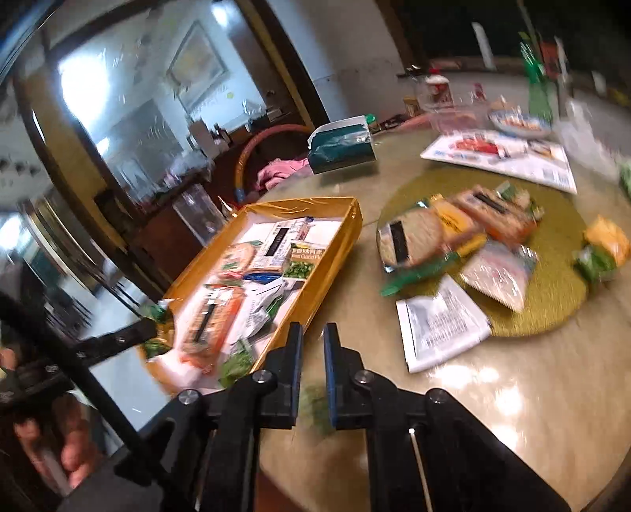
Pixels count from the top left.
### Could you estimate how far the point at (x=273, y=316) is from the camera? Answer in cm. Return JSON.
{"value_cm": 25.7}

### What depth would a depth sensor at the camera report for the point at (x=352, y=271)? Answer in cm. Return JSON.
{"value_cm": 31.1}

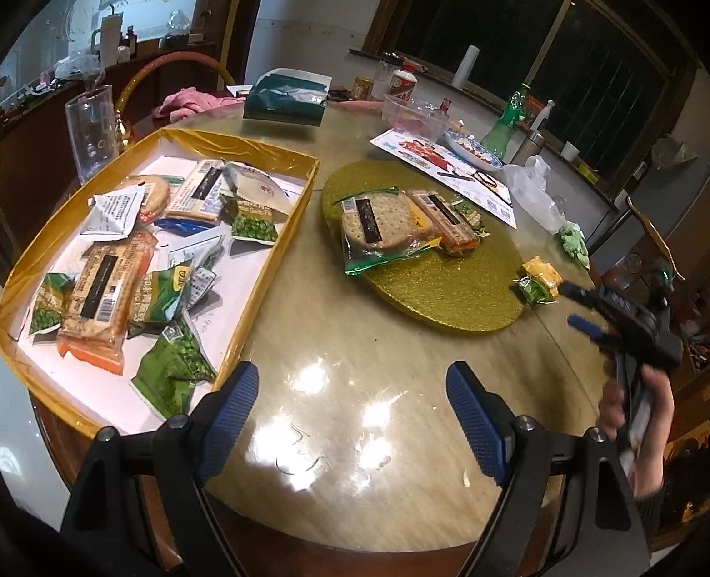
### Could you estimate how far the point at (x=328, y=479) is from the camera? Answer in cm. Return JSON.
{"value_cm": 16.8}

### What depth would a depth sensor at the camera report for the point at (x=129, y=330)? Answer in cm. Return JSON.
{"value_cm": 14.4}

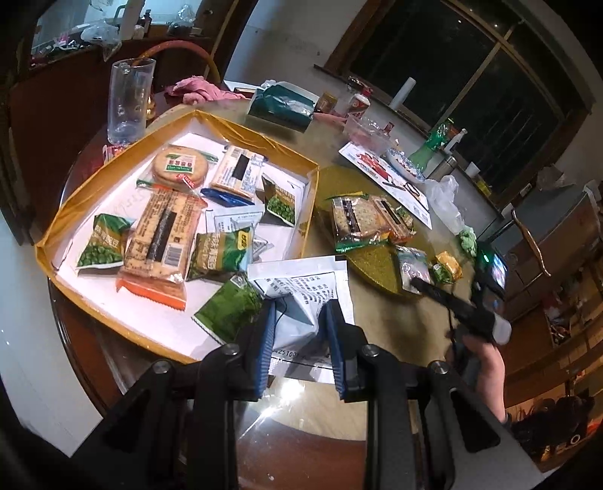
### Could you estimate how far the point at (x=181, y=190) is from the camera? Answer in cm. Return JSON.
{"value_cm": 22.4}

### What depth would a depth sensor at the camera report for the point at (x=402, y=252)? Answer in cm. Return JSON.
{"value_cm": 36.1}

